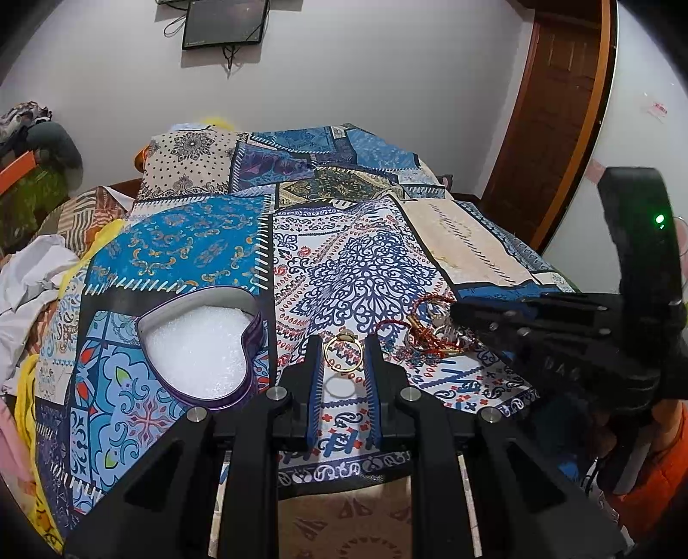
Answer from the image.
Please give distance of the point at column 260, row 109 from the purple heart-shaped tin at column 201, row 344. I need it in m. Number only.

1.406

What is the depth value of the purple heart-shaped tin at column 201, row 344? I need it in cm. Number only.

16.6

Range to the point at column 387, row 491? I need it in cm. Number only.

9.1

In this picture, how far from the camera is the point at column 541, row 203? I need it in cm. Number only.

141.1

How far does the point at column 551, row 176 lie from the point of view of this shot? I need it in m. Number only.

1.282

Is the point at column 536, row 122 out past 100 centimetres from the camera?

Yes

